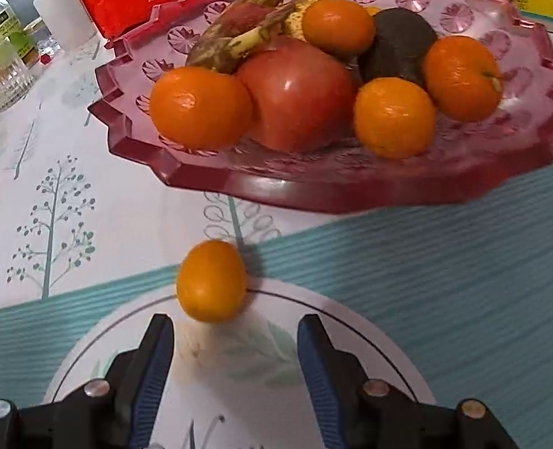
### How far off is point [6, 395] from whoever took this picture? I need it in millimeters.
138 millimeters, roughly.

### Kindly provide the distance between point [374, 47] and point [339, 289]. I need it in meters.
Around 0.131 meters.

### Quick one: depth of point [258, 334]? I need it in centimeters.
Around 14.6 centimeters.

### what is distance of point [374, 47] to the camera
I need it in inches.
Its depth is about 6.6 inches.

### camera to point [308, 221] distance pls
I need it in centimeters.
Maybe 17.4 centimeters.

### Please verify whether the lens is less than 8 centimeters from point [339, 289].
no

